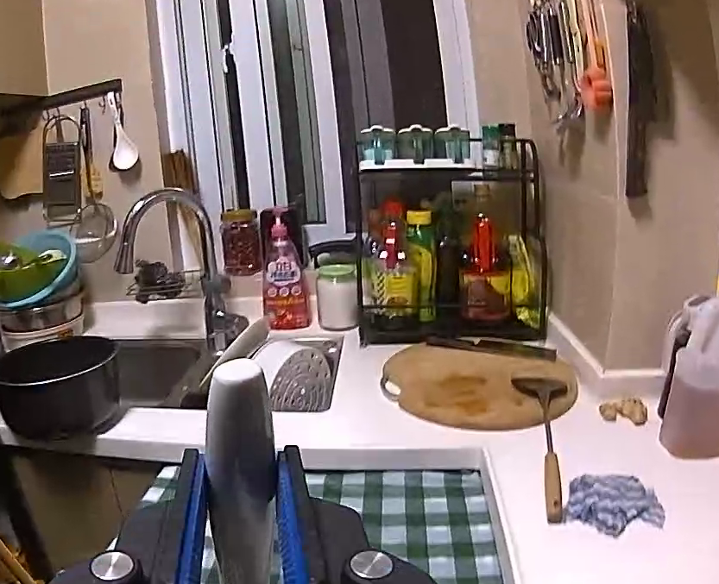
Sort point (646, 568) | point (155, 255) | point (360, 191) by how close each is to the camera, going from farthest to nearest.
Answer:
point (155, 255) → point (360, 191) → point (646, 568)

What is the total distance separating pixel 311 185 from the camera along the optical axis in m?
1.32

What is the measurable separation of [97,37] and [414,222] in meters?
0.91

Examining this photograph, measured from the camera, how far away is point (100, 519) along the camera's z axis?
78.9 cm

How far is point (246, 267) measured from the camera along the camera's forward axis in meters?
1.27

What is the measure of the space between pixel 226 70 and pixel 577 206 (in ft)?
2.99

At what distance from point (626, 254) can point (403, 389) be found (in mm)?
422

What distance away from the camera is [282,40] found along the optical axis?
1.22 meters

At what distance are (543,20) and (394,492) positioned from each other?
877mm

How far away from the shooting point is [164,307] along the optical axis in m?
1.28

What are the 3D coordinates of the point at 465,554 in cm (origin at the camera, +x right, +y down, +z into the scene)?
(13.9, 30.3, 56.9)

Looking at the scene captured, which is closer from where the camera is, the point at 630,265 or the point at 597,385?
the point at 630,265

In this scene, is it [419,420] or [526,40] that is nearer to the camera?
[419,420]

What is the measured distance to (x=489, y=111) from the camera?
1166mm

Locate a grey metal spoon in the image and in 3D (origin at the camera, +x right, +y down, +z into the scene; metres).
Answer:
[245, 532], at (-0.025, 0.055, 0.111)

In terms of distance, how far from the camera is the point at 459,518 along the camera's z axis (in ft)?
2.08

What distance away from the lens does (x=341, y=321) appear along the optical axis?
1.20 meters

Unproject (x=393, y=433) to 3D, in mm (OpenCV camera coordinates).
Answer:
(53, 204, 756)
